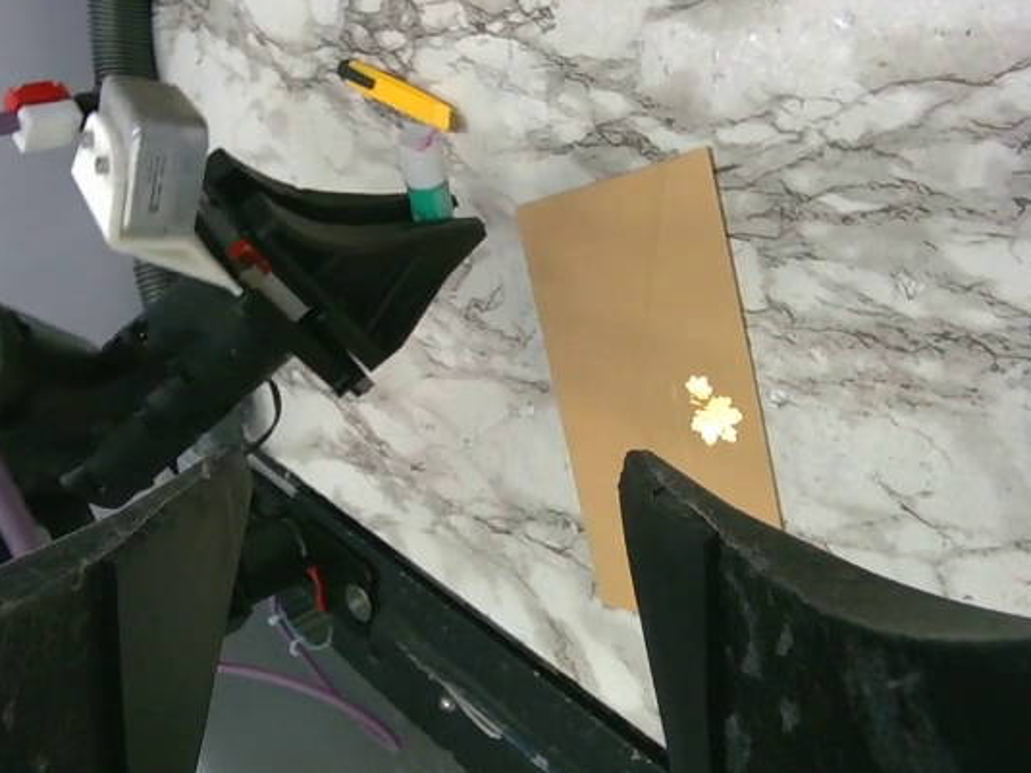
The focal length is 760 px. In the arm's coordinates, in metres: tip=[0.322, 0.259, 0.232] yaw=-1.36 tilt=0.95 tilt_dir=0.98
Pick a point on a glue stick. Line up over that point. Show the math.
Glue stick: at (421, 147)
Spot straight below the gripper: (833, 318)
Offset right in the picture ≈ -0.150 m
Offset up in the picture ≈ 0.070 m
Picture right, in the arm's axes = (cos(yaw), sin(yaw)) = (cos(-1.36), sin(-1.36)) = (0.209, -0.978)
Picture up, in the arm's axes = (-sin(yaw), cos(yaw)) = (0.978, 0.209)
Move = offset right × picture right + offset up × picture up = -0.150 × (0.209, -0.978) + 0.070 × (0.978, 0.209) = (0.037, 0.161) m
New position = tip + move = (0.322, 0.259) + (0.037, 0.161) = (0.359, 0.420) m
Distance to move = √(0.037² + 0.161²) = 0.165 m
Lined up already (within 0.02 m)? 0.165 ≥ 0.02, so no
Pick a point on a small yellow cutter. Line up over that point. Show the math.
Small yellow cutter: at (369, 79)
Spot straight below the gripper: (833, 318)
Offset right in the picture ≈ -0.264 m
Offset up in the picture ≈ 0.115 m
Picture right, in the arm's axes = (cos(yaw), sin(yaw)) = (cos(-1.36), sin(-1.36)) = (0.209, -0.978)
Picture up, in the arm's axes = (-sin(yaw), cos(yaw)) = (0.978, 0.209)
Move = offset right × picture right + offset up × picture up = -0.264 × (0.209, -0.978) + 0.115 × (0.978, 0.209) = (0.057, 0.282) m
New position = tip + move = (0.322, 0.259) + (0.057, 0.282) = (0.379, 0.541) m
Distance to move = √(0.057² + 0.282²) = 0.288 m
Lined up already (within 0.02 m)? 0.288 ≥ 0.02, so no
